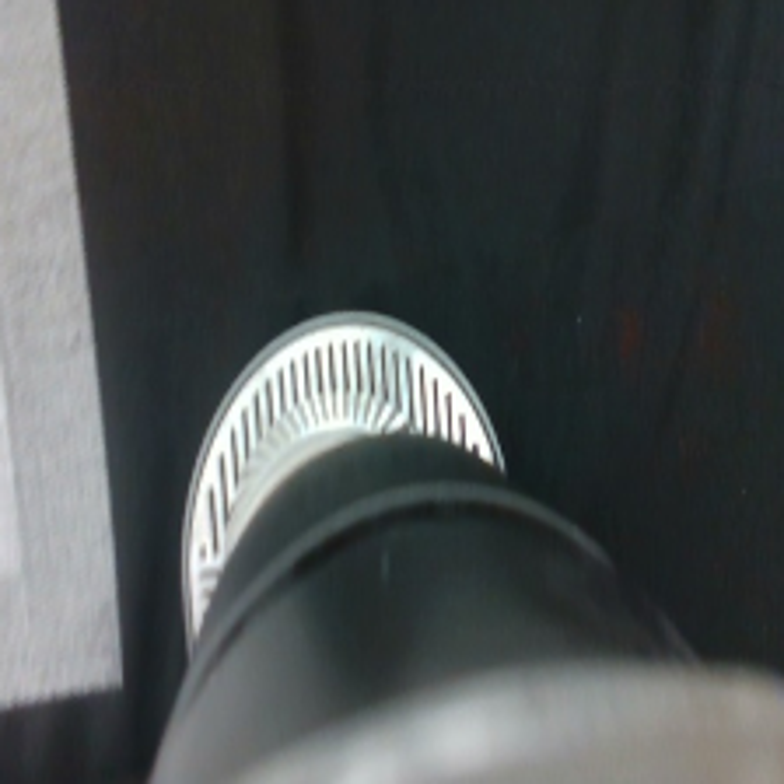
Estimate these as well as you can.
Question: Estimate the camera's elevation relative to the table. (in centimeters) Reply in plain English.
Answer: The camera is at 40.5 centimeters.

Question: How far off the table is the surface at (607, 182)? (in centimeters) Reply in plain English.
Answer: It's 0.0 centimeters up.

